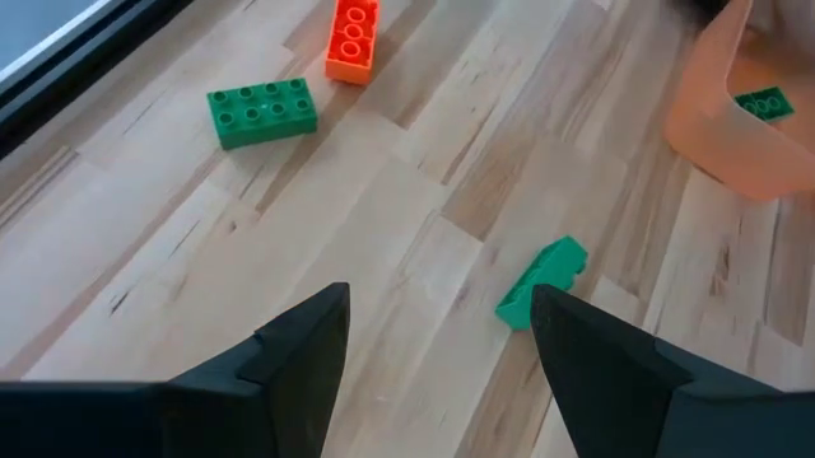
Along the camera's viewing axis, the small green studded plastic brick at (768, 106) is thirty-eight centimetres out.
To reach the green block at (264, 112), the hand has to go left.
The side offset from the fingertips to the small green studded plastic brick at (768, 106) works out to thirty-two centimetres right.
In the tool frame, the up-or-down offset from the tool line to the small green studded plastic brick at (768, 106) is four centimetres up.
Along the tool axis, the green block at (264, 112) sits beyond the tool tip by eighteen centimetres.
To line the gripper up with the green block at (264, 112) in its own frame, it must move four centimetres up.
